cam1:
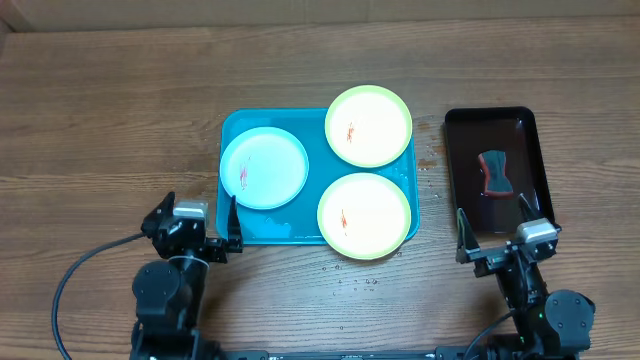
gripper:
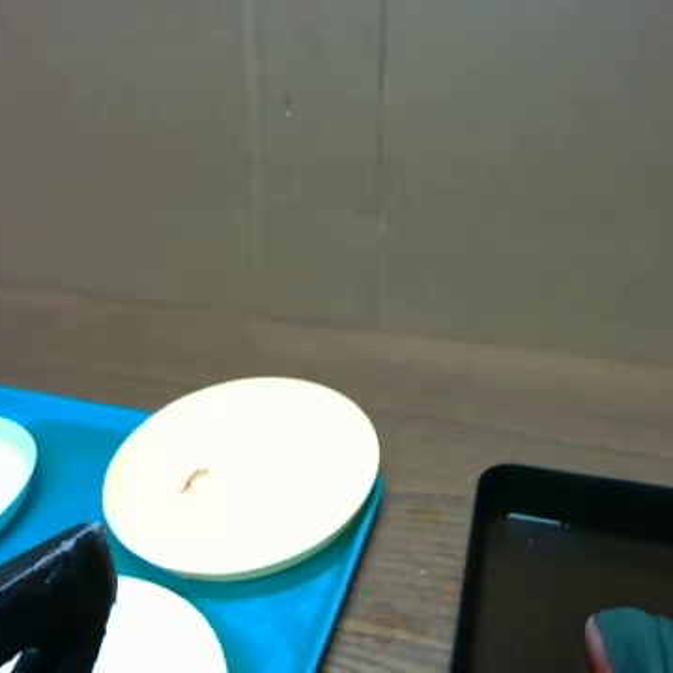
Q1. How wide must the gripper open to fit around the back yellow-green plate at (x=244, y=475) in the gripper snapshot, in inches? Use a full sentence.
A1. The estimated width of the back yellow-green plate at (x=244, y=475) in the gripper snapshot is 7.3 inches.

